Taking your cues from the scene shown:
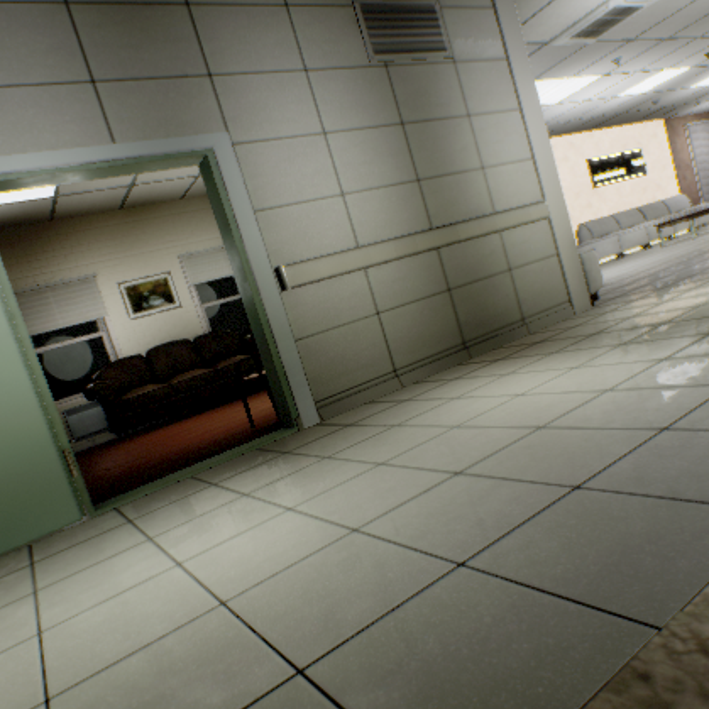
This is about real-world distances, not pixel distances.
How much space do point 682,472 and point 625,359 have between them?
171 centimetres

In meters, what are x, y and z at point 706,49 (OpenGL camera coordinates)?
(6.30, 5.46, -10.87)

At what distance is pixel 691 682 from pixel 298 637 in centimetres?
79

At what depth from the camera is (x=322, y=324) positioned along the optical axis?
4.17 metres

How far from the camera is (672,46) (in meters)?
9.89

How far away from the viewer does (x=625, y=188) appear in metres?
15.7

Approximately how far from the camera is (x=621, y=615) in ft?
3.47

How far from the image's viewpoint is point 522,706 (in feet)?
2.92

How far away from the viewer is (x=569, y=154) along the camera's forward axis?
14.5 metres

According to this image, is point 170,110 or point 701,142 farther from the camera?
point 701,142

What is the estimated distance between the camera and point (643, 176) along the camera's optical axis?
1624cm

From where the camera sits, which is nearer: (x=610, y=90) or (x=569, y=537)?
(x=569, y=537)

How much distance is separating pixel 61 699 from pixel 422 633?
93 cm

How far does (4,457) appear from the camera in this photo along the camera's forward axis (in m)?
2.80

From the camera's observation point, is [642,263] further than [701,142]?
No

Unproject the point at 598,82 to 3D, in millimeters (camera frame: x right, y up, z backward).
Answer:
(4271, 4803, -10481)

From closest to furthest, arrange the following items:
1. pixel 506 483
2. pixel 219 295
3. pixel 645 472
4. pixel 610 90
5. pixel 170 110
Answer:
pixel 645 472, pixel 506 483, pixel 170 110, pixel 219 295, pixel 610 90

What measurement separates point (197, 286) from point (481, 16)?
5.55 m

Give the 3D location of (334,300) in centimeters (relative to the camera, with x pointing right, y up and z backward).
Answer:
(-18, 40, -426)

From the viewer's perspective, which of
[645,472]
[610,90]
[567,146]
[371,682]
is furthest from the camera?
[567,146]

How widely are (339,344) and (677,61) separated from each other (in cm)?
1048

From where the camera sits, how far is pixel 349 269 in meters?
4.30

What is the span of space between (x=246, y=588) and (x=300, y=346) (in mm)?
2567
